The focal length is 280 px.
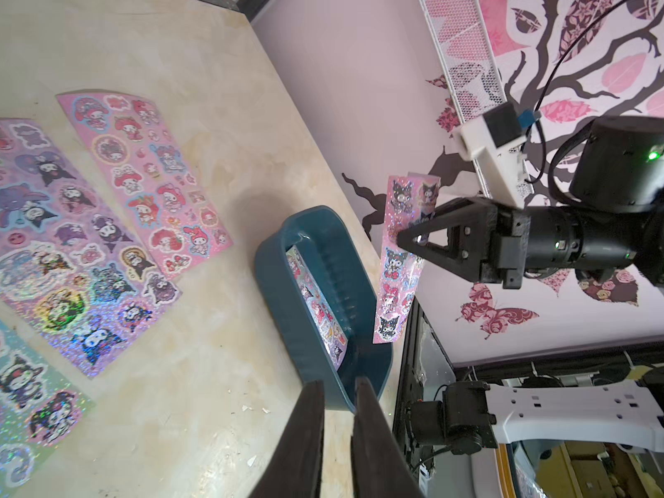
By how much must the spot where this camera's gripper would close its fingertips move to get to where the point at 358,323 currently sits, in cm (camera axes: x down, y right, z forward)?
(6.7, 4.3, 36.6)

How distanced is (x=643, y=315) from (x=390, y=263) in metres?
0.73

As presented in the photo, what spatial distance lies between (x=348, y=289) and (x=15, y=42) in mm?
425

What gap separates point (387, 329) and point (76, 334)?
280 mm

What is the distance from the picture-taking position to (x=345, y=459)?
37.2 centimetres

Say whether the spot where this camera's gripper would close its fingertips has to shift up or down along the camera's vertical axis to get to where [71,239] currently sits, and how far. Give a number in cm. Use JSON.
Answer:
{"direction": "up", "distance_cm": 5.4}

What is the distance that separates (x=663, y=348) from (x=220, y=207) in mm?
962

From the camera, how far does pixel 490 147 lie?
238mm

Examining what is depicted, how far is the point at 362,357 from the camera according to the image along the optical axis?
44.2 cm

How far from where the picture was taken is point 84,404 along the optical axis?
0.622 feet

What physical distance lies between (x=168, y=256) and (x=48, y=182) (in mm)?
96

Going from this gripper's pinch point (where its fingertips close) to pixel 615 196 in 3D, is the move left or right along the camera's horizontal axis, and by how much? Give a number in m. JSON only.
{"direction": "right", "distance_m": 0.228}

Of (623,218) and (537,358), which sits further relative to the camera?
(537,358)

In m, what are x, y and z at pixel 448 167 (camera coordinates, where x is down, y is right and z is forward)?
(-0.168, 0.257, 0.605)

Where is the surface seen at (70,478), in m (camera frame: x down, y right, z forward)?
(0.131, -0.160, 0.176)

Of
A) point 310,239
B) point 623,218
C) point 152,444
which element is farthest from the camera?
point 310,239

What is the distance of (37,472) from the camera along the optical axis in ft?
0.55

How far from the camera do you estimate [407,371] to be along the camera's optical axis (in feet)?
1.93

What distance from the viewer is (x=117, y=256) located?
227mm

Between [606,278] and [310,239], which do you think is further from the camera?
[310,239]

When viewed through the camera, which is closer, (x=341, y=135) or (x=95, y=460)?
(x=95, y=460)

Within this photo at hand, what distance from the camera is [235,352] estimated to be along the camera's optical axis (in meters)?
0.29

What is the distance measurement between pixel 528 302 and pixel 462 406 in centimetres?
38.5

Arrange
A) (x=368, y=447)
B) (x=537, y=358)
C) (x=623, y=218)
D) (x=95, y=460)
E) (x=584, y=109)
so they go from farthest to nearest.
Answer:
(x=537, y=358) → (x=584, y=109) → (x=623, y=218) → (x=95, y=460) → (x=368, y=447)

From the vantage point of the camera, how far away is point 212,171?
338 mm

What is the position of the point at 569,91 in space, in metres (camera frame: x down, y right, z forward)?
(-0.265, 0.424, 0.484)

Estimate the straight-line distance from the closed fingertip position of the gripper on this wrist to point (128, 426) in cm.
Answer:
19.6
